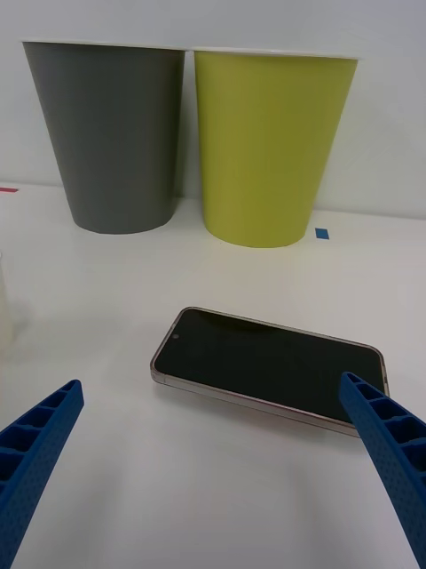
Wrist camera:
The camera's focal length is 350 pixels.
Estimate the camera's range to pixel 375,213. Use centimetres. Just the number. 61.3
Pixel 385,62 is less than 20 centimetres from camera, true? no
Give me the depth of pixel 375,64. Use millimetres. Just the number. 487
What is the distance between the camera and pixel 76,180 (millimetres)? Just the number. 461
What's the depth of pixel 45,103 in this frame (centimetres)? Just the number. 41.7
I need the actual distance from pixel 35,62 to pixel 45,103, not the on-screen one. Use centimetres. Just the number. 4.3
